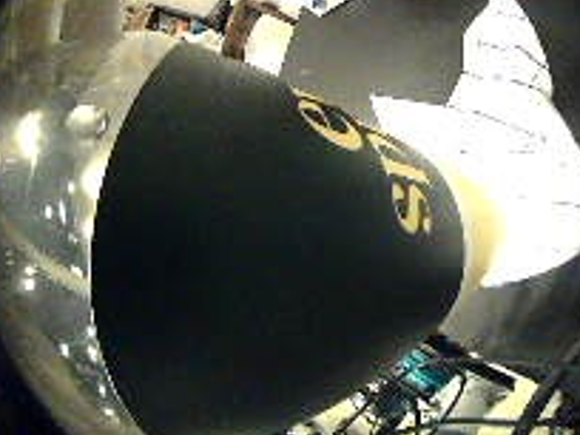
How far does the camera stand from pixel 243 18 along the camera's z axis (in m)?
0.886

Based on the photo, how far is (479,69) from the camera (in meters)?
0.156

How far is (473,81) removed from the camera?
6.57 inches

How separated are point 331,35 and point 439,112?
1.194ft

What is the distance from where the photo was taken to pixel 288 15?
39.25 inches

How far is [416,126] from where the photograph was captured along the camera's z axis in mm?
264

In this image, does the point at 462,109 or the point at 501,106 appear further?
the point at 462,109

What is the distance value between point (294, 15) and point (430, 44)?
4.172 feet

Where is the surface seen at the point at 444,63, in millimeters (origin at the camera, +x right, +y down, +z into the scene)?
(227, -230, 210)

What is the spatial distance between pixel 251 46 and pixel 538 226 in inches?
50.44

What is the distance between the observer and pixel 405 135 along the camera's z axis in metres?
0.282

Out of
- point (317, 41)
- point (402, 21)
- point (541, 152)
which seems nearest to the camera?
point (541, 152)

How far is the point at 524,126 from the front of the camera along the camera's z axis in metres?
0.123

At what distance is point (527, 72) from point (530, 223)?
0.188 m

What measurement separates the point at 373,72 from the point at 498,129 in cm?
26.1

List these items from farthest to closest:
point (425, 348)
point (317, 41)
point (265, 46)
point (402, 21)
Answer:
point (265, 46) → point (317, 41) → point (425, 348) → point (402, 21)

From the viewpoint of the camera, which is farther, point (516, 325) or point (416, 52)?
point (416, 52)

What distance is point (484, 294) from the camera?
220mm

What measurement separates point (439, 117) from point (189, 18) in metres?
2.136

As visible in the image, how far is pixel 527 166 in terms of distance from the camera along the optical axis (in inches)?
5.20

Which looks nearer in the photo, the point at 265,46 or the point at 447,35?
the point at 447,35

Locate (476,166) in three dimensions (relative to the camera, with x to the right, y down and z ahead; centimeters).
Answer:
(22.2, -5.3, 18.8)

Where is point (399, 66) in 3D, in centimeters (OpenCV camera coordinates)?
(17.8, -25.9, 27.4)
